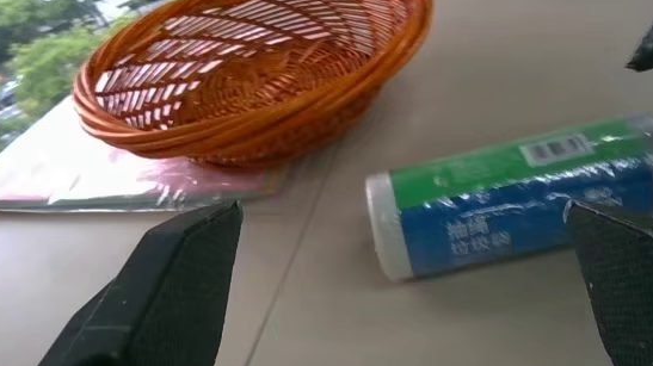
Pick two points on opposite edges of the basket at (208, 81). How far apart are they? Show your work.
Physical size: about 23.7 cm
Edges: (80, 114), (427, 27)
Apparent size = sqrt((427 - 80)^2 + (114 - 27)^2) = 358 px
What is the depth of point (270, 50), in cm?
44.3
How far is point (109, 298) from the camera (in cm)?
6.3
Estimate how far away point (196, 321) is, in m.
0.075
